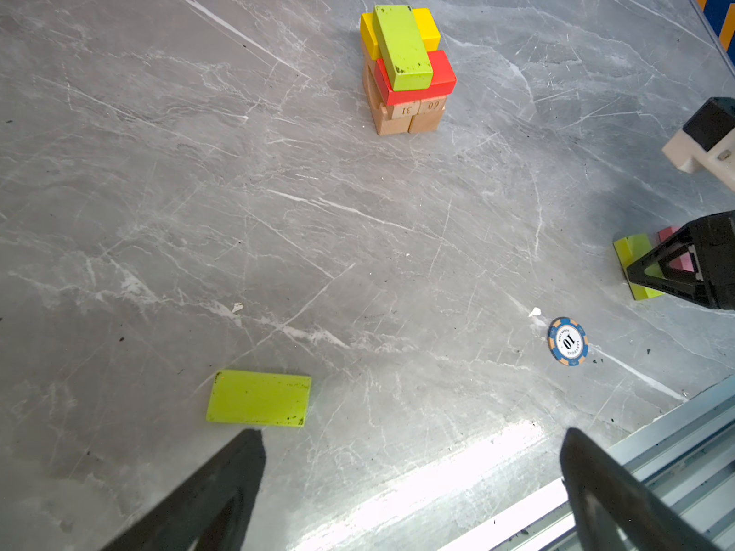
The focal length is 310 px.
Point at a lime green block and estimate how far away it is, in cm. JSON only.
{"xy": [253, 398], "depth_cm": 20.3}
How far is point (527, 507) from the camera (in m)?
0.24
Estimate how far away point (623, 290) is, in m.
0.31
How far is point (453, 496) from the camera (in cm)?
23.0
